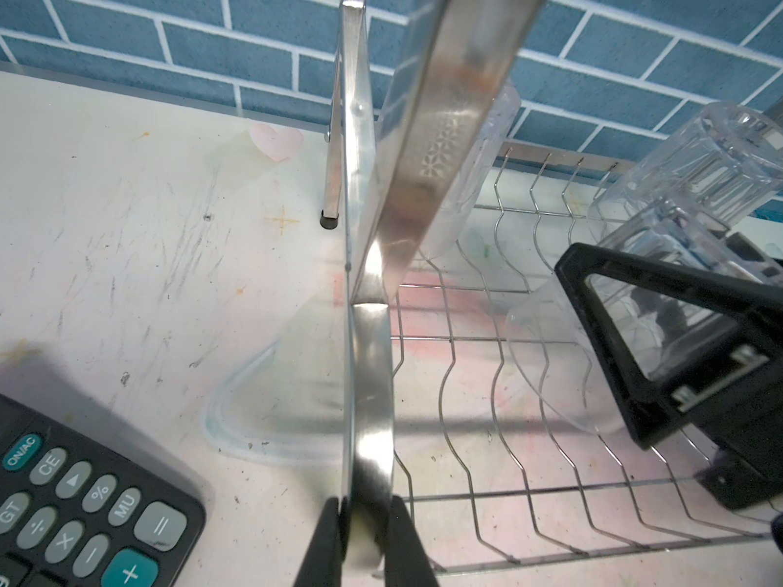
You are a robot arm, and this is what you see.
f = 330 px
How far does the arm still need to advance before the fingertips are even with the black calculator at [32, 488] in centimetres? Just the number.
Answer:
5.3
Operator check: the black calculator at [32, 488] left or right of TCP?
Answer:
left
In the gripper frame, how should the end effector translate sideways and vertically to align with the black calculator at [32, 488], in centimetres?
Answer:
16.4 left and 5.6 down
